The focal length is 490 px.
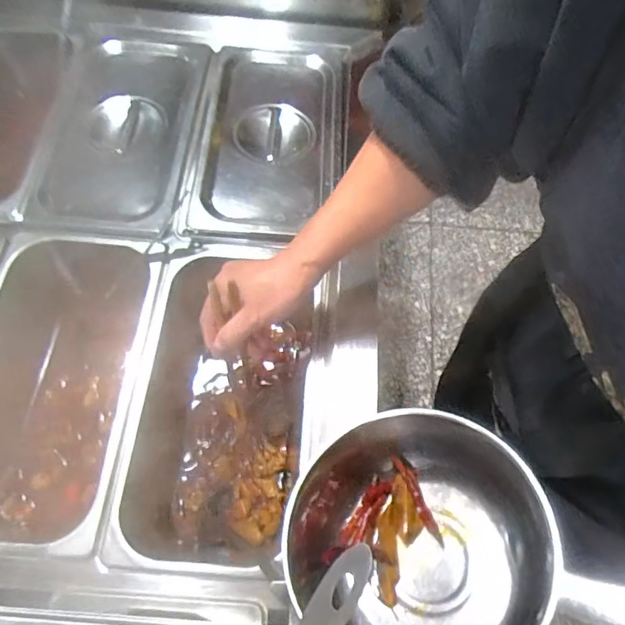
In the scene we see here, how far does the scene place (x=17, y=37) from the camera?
694mm

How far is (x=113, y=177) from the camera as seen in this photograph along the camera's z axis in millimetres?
579

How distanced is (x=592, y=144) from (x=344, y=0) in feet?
2.17

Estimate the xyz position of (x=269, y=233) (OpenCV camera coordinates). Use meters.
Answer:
(-0.048, -0.089, 0.552)

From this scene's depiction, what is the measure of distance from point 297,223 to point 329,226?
0.541 feet

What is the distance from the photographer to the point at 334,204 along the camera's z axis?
405mm

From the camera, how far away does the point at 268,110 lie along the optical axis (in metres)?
0.65

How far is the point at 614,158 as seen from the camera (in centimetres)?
21.3

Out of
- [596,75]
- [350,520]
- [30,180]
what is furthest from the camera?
[30,180]

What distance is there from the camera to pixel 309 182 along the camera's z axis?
1.968 ft

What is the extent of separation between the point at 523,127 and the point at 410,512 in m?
0.30

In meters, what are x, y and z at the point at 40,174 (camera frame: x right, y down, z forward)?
(-0.316, -0.160, 0.570)

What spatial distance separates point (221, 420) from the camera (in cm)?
58.3

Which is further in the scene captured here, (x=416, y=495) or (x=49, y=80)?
(x=49, y=80)

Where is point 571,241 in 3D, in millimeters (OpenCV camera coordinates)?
(130, -36, 246)

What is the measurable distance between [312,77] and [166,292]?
1.256 feet

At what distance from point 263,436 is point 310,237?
268mm

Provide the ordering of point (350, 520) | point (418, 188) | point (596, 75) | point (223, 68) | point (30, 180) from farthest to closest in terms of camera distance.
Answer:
point (223, 68) > point (30, 180) > point (350, 520) > point (418, 188) > point (596, 75)

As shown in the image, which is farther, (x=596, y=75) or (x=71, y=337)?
(x=71, y=337)

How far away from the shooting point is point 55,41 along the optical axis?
68.4 centimetres

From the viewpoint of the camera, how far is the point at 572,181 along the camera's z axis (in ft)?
0.81

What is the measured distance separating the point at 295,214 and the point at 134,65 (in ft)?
1.11

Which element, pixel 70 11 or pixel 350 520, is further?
pixel 70 11
